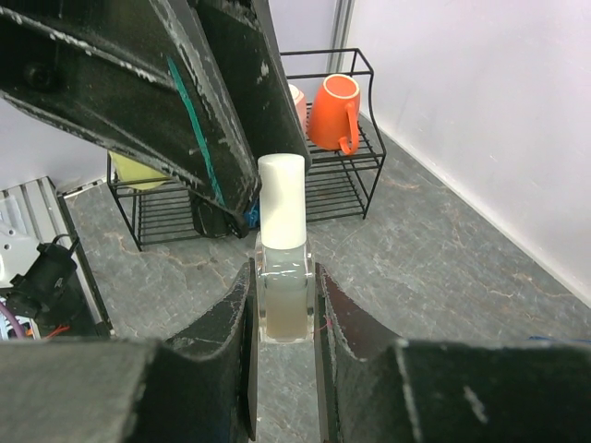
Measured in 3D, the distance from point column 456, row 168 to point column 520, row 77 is 22.1 centimeters.
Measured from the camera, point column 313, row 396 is 51.1 centimeters away.
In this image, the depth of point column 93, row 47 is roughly 9.8 centimeters.
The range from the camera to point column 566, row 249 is 65.5 centimeters.
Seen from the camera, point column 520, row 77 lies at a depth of 60.7 centimeters.
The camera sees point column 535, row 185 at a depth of 65.7 centimeters.
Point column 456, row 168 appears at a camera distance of 78.6 centimeters.
